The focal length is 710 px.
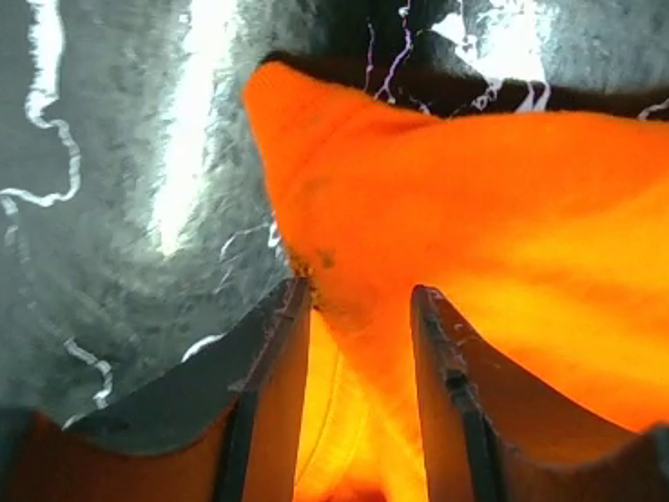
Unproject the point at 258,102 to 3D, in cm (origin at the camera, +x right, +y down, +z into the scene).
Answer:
(-1.6, -3.1, 14.8)

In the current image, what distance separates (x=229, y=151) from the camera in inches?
6.19

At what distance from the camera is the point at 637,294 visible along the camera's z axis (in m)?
0.160

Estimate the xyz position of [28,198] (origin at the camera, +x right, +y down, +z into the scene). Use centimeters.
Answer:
(-7.1, -1.2, 16.6)

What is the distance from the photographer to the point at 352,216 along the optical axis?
155 mm

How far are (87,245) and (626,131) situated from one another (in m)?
0.126

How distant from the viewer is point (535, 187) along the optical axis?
0.152 m

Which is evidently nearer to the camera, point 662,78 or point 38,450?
point 38,450

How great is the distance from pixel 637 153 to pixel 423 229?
1.93 inches

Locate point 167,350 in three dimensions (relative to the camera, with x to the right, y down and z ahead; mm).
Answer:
(-43, 26, 187)

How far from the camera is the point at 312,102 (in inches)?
5.72

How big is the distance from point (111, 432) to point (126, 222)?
0.342ft

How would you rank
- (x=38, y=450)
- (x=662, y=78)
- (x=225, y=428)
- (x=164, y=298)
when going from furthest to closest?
(x=164, y=298) > (x=662, y=78) > (x=225, y=428) > (x=38, y=450)

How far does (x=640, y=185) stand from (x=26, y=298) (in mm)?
149

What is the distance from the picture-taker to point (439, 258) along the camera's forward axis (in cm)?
16.0

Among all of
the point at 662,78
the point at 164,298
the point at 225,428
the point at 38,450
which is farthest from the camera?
the point at 164,298

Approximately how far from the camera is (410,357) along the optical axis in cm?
17.4

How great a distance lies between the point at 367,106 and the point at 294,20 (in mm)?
23

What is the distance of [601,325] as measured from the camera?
0.537ft

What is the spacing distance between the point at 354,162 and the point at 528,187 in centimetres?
3.9

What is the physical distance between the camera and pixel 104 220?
168 millimetres

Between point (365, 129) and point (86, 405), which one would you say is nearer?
point (365, 129)

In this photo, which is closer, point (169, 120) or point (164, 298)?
point (169, 120)
